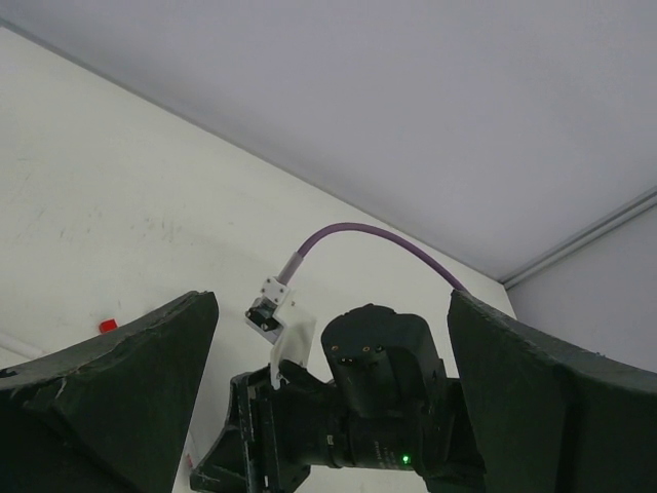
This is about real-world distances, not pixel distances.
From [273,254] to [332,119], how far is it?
268 mm

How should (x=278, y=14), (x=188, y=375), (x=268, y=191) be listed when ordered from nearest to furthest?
(x=188, y=375), (x=278, y=14), (x=268, y=191)

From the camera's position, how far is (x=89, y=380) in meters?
0.07

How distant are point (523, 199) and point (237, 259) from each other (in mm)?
635

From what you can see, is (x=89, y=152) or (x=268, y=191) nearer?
(x=89, y=152)

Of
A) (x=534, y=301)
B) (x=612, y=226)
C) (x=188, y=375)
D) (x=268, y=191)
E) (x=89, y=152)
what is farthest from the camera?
(x=534, y=301)

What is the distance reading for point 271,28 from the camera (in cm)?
57.9

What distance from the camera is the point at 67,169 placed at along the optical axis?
464mm

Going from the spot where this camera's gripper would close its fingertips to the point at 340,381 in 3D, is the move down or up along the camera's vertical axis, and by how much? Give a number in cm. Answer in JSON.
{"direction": "down", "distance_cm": 6.6}

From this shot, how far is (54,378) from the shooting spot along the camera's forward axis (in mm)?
69

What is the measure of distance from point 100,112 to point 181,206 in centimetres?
17.5

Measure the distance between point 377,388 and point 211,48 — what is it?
1.831ft

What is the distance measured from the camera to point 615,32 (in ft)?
1.98

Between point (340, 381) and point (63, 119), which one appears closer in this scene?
point (340, 381)

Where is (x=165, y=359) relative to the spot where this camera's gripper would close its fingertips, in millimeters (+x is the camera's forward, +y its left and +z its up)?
(-42, 44, -11)

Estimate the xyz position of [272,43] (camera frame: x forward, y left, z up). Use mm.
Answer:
(595, 84, 308)

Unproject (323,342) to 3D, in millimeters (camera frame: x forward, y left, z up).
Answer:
(261, 3, -59)

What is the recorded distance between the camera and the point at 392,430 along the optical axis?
263 mm

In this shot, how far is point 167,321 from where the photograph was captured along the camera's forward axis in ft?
0.36

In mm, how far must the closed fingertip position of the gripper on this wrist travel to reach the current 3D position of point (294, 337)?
185

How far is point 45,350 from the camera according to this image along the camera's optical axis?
1.145 ft

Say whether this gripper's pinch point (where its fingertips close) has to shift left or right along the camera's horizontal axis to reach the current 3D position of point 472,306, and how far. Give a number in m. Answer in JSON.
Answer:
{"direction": "right", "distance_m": 0.044}

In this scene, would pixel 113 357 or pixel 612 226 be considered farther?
pixel 612 226

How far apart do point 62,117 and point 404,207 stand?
620 mm

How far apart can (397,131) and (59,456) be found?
71.7 cm

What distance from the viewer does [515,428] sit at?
0.09 meters

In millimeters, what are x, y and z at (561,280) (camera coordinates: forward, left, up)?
(967, -562, -73)
